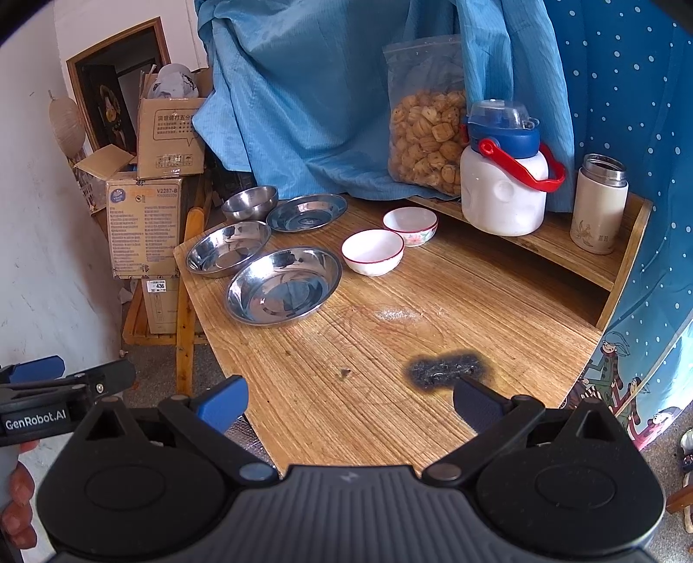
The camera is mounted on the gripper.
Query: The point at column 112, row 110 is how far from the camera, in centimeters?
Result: 233.0
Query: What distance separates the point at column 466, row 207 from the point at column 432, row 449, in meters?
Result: 0.277
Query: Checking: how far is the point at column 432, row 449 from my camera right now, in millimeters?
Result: 240
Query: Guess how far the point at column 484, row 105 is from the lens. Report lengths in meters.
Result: 0.286
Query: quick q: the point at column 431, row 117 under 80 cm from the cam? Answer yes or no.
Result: yes
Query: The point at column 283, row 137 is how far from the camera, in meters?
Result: 0.630
